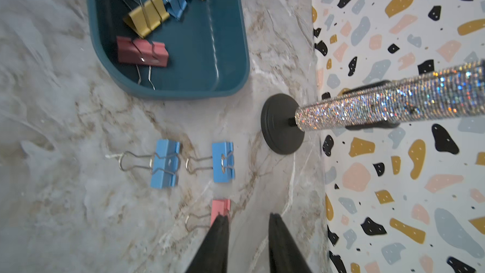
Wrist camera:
Q: Is the pink clip right of the gripper or left of it?
A: Left
Q: Is the microphone stand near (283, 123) less than 0.2 m from where the fingers end?
A: No
Q: Measured only along the gripper's pointing direction, how far away from the fingertips is the pink clip?
A: 0.106 m
